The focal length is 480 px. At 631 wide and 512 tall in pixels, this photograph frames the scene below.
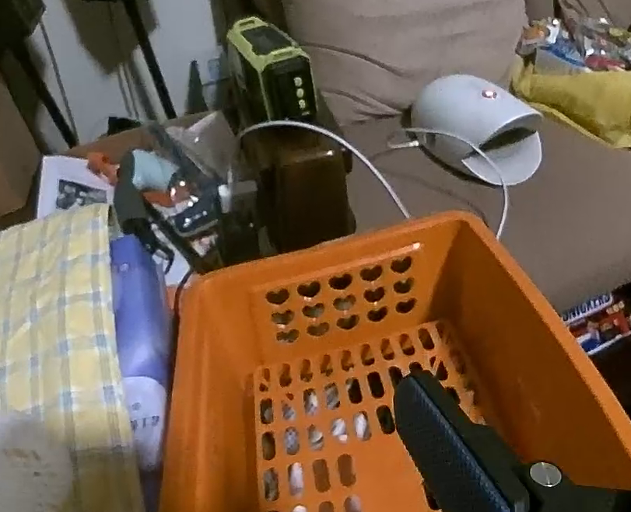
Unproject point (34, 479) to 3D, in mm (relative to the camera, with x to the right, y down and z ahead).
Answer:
(-144, 127, 207)

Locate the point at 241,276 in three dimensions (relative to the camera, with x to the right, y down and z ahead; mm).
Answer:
(-58, 16, 372)

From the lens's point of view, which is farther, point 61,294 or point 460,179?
point 460,179

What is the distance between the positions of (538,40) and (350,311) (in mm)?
725

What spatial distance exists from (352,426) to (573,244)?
441 mm

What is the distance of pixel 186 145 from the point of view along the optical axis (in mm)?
752

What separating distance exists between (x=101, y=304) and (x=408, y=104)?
649mm

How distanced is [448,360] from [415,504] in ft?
0.40

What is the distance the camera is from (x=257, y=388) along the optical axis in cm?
37.1

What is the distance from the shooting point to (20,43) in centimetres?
72.8

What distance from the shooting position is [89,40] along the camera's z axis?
0.96 metres

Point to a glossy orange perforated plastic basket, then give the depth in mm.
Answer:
(373,398), 343 mm

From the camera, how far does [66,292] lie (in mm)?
341

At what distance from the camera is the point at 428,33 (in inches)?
30.87

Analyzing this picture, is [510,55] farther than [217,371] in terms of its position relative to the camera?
Yes

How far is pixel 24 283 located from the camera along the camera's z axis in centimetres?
35.8

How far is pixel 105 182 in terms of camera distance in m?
0.76

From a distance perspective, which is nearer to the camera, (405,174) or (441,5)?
(405,174)
